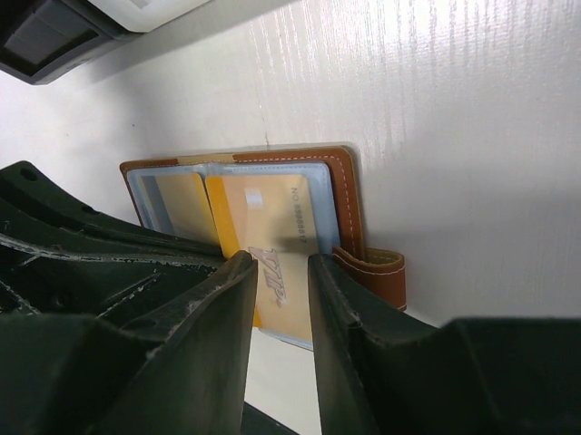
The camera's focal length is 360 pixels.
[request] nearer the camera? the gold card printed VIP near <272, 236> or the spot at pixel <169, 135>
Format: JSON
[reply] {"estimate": "gold card printed VIP near <272, 236>"}
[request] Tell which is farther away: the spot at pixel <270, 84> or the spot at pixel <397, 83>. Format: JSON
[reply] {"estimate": "spot at pixel <270, 84>"}
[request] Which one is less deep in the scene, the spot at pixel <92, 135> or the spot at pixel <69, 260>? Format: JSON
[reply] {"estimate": "spot at pixel <69, 260>"}
